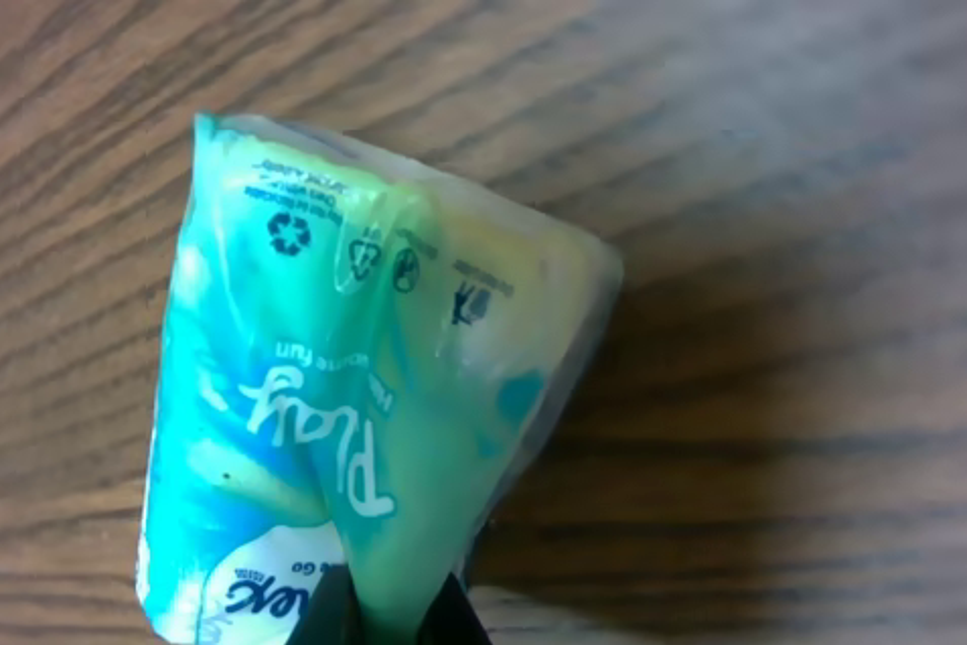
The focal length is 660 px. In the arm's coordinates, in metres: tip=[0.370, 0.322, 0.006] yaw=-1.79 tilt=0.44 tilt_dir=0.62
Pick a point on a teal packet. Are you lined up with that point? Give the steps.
Teal packet: at (390, 305)
Spot straight below the gripper: (398, 603)
Offset right in the image ≈ 0.005 m
Offset up in the image ≈ 0.044 m
Image right, in the arm's axes = (cos(yaw), sin(yaw)) = (cos(-1.79), sin(-1.79)) = (-0.217, -0.976)
Image up, in the arm's axes = (-sin(yaw), cos(yaw)) = (0.976, -0.217)
Move = offset right × image right + offset up × image up = 0.005 × (-0.217, -0.976) + 0.044 × (0.976, -0.217) = (0.042, -0.014) m
Goal = tip + move = (0.370, 0.322) + (0.042, -0.014) = (0.412, 0.308) m
Distance to move = √(0.042² + (-0.014)²) = 0.044 m
Lined up (within 0.02 m)? 0.044 ≥ 0.02, so no
